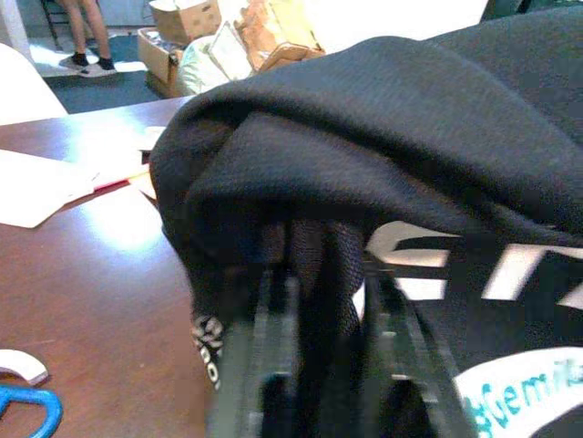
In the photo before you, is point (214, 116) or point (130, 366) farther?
point (130, 366)

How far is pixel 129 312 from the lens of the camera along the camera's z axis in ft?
0.857

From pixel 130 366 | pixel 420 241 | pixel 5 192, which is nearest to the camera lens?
pixel 420 241

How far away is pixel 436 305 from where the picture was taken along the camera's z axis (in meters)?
0.099

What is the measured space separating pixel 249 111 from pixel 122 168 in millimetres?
382

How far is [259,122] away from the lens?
0.069 m

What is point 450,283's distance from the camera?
98 mm

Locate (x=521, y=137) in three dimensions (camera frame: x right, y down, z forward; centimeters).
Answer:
(4.4, -1.6, 7.1)

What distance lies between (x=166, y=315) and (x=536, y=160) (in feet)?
0.822

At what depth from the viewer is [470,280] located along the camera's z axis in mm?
97

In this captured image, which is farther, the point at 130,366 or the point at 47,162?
the point at 47,162

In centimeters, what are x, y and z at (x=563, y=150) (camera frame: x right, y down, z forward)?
(5.1, -1.3, 7.0)

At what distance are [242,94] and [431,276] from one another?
6.6 centimetres

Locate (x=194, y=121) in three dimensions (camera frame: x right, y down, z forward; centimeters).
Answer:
(-2.1, -2.0, 7.8)

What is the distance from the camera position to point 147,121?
1.673ft

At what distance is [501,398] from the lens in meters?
0.105

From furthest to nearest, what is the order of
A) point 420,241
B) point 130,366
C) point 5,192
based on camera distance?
point 5,192, point 130,366, point 420,241

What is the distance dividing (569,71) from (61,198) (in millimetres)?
393

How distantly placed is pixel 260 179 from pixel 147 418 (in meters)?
0.199

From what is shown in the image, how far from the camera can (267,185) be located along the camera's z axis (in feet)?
0.218

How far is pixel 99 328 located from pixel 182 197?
21.0 centimetres

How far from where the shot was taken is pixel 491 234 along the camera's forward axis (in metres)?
0.080

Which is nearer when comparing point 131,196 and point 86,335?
point 86,335
